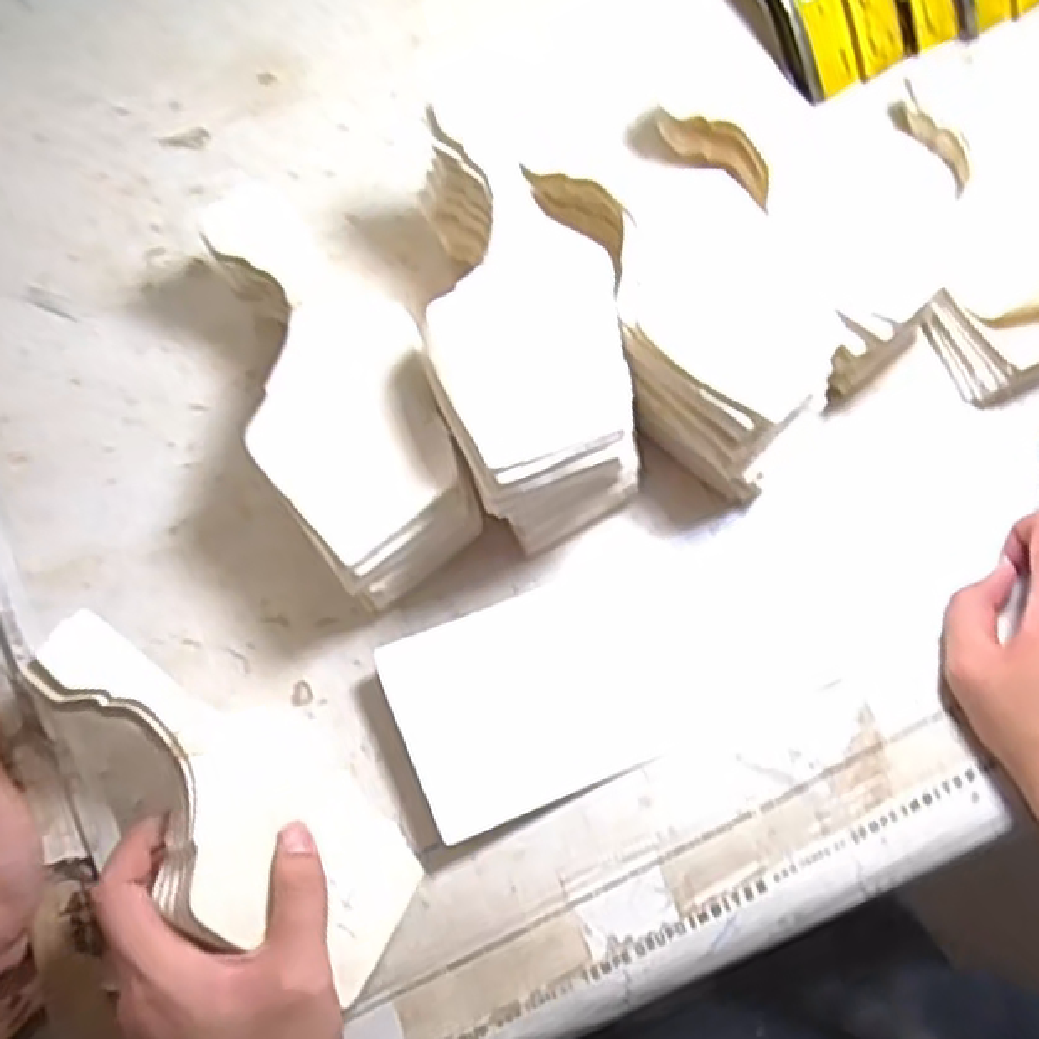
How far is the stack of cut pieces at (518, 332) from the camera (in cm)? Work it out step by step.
Edges: (472, 136), (539, 552)
Actual span ≈ 20.1 cm
Span in pixels = √((539 - 472)² + (552 - 136)²) = 421 px
Focal length ≈ 1090 px
Depth = focal length × actual span / span in pixels = 1090 × 20.1 / 421 = 52.0 cm
